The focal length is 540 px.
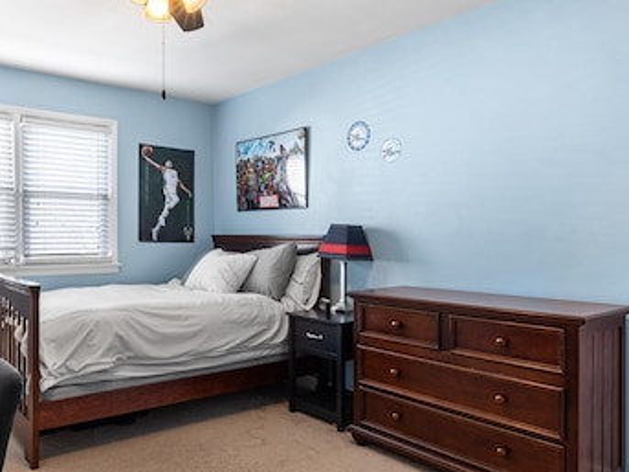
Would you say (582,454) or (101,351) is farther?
(101,351)

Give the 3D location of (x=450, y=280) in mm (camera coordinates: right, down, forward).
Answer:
(781, 263, 3347)

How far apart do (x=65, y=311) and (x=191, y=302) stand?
2.66 ft

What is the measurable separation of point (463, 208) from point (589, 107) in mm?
801

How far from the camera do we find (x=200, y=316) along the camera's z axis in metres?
3.30

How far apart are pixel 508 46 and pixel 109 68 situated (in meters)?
2.77

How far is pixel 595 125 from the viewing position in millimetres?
2793

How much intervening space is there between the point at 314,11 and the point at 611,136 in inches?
65.6

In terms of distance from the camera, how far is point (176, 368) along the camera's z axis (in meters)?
3.19

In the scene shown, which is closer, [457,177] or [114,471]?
[114,471]

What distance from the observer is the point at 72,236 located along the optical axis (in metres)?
4.30

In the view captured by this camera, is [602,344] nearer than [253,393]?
Yes

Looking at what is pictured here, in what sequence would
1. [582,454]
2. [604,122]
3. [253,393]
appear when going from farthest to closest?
1. [253,393]
2. [604,122]
3. [582,454]

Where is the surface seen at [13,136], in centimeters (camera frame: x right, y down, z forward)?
(-231, -76, 394)

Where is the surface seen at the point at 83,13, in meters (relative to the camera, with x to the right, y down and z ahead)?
(-1.33, -1.27, 3.01)

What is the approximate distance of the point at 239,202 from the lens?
4.82 metres

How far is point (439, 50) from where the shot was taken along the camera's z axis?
134 inches

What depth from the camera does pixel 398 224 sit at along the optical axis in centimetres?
361

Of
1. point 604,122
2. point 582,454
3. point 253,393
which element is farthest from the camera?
point 253,393

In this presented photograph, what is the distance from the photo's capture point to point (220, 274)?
4.10m

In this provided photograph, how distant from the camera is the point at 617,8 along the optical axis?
2738 mm

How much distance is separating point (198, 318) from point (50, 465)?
113 cm

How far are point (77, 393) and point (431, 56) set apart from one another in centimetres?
285
